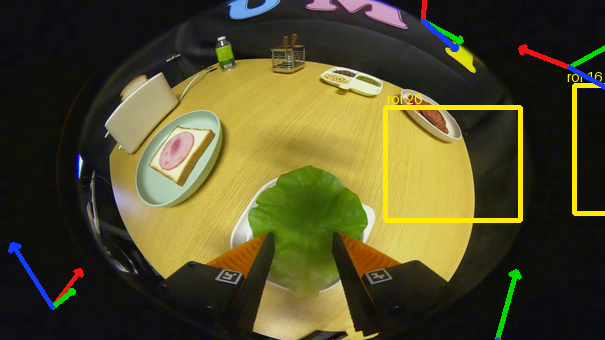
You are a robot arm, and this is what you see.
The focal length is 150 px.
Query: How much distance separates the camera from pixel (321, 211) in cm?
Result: From the viewpoint of this photo, pixel (321, 211) is 15.0 cm away.
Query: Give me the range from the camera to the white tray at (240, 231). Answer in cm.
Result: The white tray at (240, 231) appears at a camera distance of 17.0 cm.
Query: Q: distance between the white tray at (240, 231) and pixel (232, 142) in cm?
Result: The distance from the white tray at (240, 231) to pixel (232, 142) is 17.4 cm.
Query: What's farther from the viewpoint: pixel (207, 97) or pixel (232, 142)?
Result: Between pixel (207, 97) and pixel (232, 142), the one lying at greater depth is pixel (207, 97).
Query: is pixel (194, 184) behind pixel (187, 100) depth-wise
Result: no
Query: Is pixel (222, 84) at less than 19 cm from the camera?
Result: no
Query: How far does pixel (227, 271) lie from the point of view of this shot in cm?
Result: The estimated depth of pixel (227, 271) from the camera is 6.7 cm.
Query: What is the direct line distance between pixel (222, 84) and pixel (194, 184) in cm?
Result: The straight-line distance between pixel (222, 84) and pixel (194, 184) is 42.8 cm.
